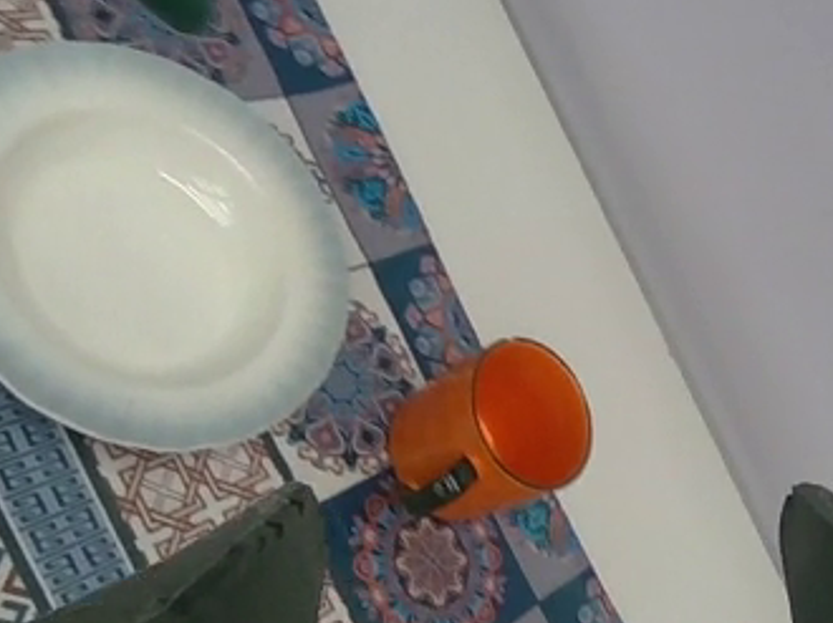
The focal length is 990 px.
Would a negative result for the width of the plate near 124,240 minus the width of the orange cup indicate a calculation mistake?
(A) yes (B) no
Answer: A
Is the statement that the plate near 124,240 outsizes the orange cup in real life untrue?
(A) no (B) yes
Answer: A
